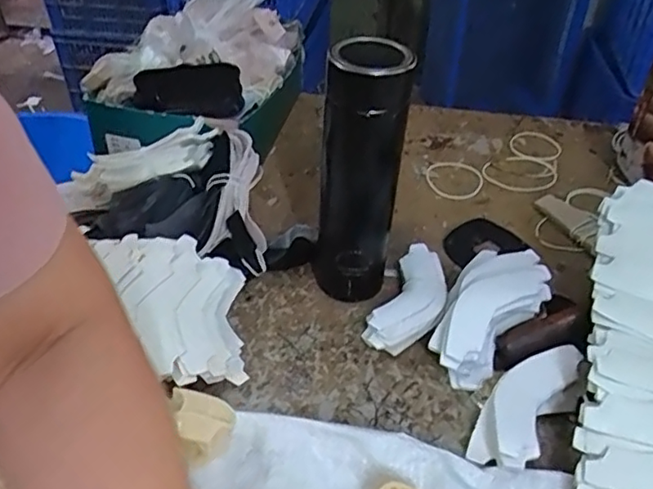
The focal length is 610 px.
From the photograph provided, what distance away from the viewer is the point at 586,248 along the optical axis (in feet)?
2.025

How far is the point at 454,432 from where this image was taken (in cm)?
46.0

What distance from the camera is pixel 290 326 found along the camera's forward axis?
53.3 cm

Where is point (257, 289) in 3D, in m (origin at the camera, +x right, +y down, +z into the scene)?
(-0.064, 0.041, 0.565)

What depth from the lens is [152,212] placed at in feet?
1.828

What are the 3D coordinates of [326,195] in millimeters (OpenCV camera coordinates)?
(0, -41, 518)

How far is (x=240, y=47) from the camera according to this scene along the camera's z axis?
2.248 ft

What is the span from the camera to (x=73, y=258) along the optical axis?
0.866ft

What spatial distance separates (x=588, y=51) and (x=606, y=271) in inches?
58.80

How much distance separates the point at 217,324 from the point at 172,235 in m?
0.095

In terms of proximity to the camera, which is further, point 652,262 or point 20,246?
point 652,262

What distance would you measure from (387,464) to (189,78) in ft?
1.372

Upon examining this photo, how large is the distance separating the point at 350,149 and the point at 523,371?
0.219m

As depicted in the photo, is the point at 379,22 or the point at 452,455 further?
the point at 379,22

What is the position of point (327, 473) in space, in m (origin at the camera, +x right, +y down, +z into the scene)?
(0.001, 0.159, 0.424)

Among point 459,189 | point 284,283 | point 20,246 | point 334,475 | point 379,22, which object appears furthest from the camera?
point 379,22

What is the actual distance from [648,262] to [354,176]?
9.53 inches

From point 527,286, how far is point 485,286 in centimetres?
3.5

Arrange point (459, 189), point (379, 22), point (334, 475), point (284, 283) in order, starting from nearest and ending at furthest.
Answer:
point (334, 475) → point (284, 283) → point (459, 189) → point (379, 22)

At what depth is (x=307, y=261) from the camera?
1.903 feet

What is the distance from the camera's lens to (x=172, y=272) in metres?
0.527

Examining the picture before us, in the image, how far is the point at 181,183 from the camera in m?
0.582

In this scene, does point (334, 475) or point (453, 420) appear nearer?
point (334, 475)
